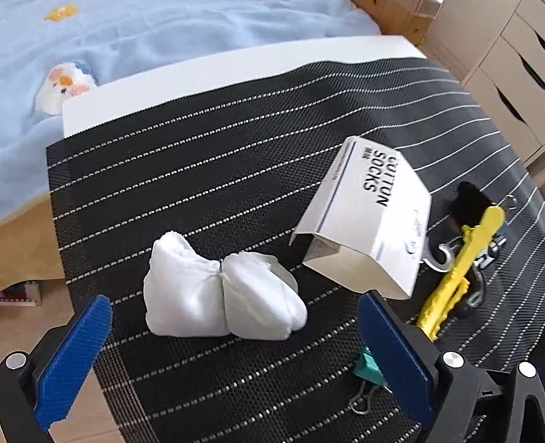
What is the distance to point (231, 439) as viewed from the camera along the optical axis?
11.9cm

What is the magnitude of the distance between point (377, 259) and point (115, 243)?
0.131 metres

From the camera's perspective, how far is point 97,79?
26.8 cm

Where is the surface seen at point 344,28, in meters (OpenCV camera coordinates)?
(0.099, -0.241, 0.325)

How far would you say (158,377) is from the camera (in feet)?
0.410

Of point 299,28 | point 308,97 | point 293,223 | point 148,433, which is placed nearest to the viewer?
point 148,433

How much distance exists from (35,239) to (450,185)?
1.463ft

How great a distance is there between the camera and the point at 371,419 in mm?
133

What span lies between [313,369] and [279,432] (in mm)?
37

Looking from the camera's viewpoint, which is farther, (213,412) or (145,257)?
(145,257)

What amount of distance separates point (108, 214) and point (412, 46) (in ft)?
1.256

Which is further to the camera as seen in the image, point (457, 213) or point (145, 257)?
point (457, 213)

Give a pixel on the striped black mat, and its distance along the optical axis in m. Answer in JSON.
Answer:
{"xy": [231, 154], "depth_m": 0.184}

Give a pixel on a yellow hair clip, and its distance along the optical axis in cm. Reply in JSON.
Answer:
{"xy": [461, 262], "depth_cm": 16.2}

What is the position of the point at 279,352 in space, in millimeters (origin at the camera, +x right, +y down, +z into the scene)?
(5, 65, 142)

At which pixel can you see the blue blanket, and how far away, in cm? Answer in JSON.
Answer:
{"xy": [82, 26], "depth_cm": 32.2}

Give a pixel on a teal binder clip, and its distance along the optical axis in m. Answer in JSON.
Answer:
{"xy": [369, 374], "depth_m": 0.137}

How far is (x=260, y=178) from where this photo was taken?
181 millimetres

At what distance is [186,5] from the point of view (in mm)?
348

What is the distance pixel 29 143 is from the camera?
9.08 inches

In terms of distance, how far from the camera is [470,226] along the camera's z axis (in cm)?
18.5
